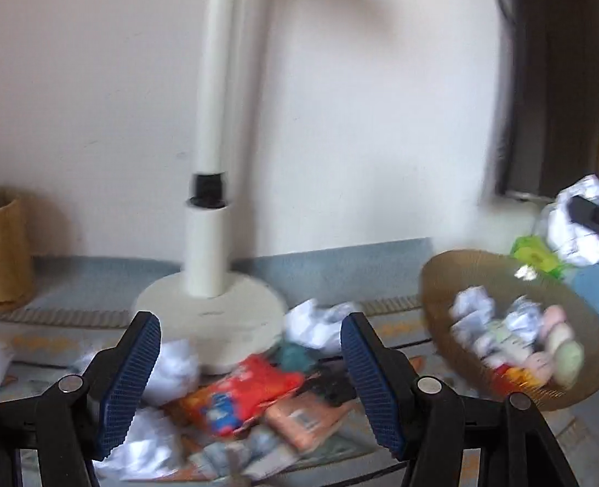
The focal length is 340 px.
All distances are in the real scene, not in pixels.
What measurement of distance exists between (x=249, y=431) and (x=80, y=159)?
0.277m

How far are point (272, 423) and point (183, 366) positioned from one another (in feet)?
0.223

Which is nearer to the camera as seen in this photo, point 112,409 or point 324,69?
point 112,409

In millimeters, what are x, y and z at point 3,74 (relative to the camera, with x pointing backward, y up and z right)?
(-201, 166, -279)

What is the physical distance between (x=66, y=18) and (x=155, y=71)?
11.1cm

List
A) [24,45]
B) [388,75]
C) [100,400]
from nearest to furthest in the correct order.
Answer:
[100,400] < [24,45] < [388,75]

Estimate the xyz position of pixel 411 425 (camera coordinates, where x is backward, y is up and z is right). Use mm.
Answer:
(-67, -41, 27)

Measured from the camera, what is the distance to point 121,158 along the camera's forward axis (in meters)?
0.278

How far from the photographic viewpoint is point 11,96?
21.4 cm

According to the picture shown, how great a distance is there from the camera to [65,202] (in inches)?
10.84

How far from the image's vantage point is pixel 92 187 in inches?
10.99

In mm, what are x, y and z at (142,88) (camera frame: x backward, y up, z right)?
(-258, 141, -138)

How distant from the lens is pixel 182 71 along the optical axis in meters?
0.263

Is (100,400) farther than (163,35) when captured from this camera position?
No

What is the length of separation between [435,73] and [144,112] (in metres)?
0.312

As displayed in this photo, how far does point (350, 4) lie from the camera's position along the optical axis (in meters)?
0.276

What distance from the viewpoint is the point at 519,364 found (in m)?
0.232

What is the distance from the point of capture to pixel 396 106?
0.333 meters

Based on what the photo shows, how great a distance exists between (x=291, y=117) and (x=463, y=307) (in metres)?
0.251

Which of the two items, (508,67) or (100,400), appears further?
(508,67)

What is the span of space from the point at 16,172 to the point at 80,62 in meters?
0.130

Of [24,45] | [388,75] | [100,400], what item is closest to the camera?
[100,400]

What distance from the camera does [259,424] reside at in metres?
0.195
